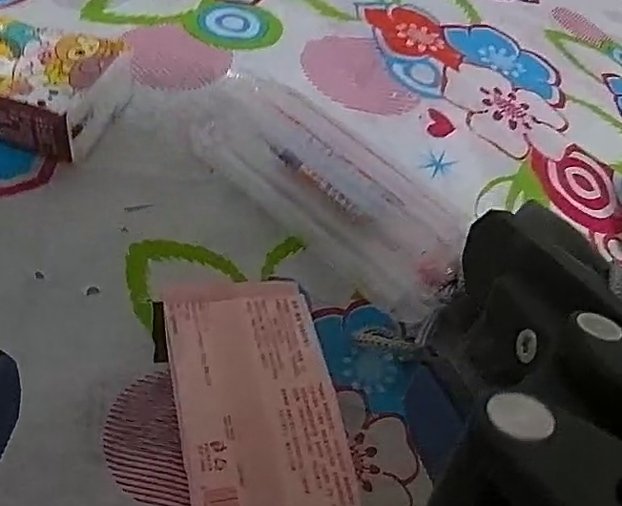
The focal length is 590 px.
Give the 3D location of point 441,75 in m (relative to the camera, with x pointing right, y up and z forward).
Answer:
(0.066, 0.084, 0.275)

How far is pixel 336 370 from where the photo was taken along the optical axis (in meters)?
0.163

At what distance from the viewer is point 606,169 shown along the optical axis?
0.257 m

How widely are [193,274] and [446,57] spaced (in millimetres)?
189

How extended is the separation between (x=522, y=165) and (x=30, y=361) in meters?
0.206

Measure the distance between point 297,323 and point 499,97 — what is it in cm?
17.7

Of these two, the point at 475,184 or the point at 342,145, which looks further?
the point at 475,184

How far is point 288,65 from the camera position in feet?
0.834

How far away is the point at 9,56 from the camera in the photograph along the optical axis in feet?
0.608

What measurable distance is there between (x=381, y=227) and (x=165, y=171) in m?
0.076

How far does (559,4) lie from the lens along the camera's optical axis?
39.5 centimetres

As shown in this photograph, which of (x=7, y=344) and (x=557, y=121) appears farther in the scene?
(x=557, y=121)

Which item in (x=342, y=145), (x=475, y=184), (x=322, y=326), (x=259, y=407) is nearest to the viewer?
(x=259, y=407)

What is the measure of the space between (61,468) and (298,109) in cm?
14.1

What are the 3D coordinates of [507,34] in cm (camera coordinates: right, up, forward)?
(12.5, 12.9, 33.0)

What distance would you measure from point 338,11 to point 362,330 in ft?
0.642

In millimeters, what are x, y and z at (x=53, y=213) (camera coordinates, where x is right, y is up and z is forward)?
(-81, 12, 174)

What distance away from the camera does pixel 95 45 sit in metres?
0.194

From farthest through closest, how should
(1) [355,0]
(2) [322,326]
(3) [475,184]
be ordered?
1. (1) [355,0]
2. (3) [475,184]
3. (2) [322,326]

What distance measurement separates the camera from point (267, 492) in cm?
12.7

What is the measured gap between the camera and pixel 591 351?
0.245ft

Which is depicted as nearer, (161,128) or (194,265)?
(194,265)

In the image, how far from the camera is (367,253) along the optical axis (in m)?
0.186
